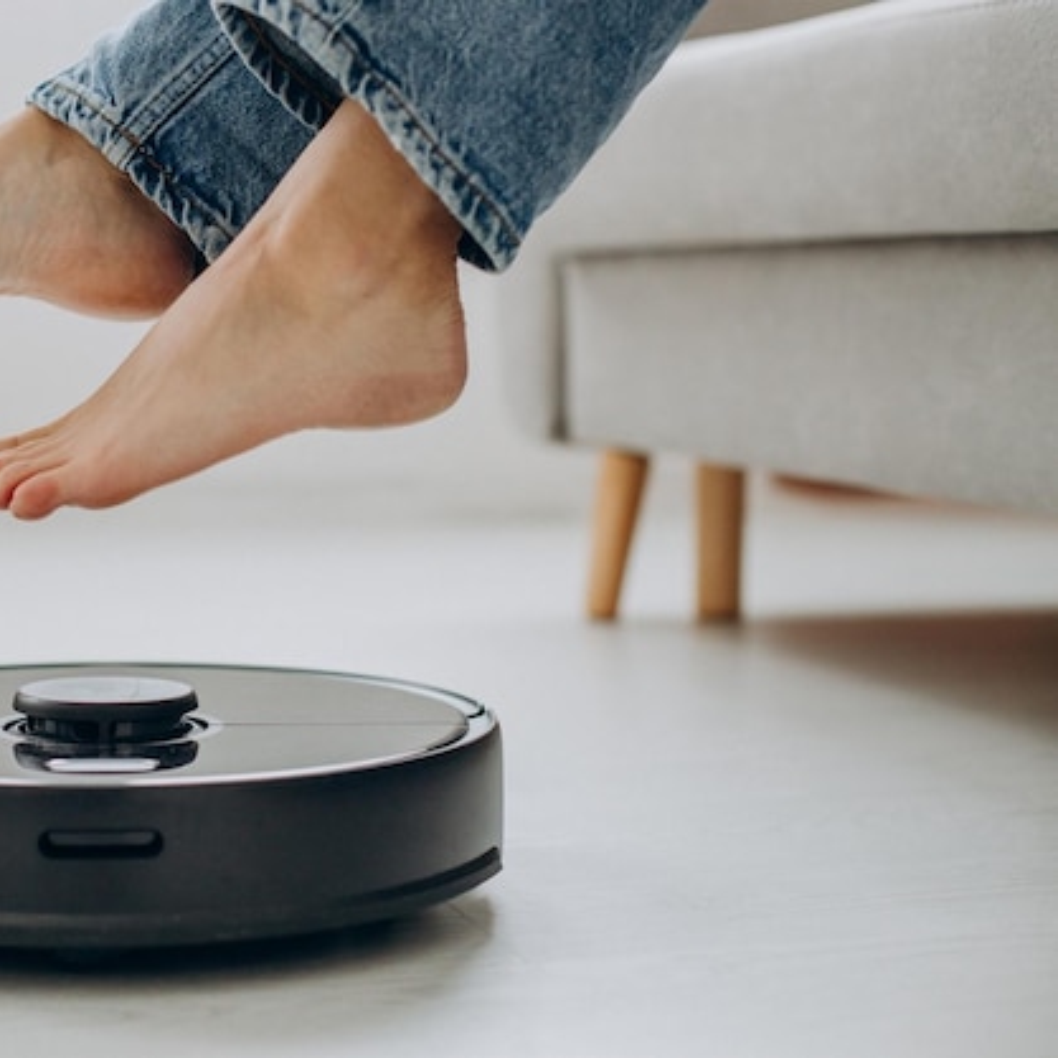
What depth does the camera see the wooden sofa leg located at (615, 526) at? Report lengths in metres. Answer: Around 2.508 m.
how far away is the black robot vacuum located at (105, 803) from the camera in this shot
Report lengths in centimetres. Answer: Around 133.4 cm.
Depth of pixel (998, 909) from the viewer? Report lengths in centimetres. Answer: Around 147.8 cm.
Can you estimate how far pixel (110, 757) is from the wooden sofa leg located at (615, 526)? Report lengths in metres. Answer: Around 1.174 m.
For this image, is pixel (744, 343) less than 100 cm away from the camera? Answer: No.
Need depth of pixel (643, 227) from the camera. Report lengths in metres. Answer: Around 2.257 m.
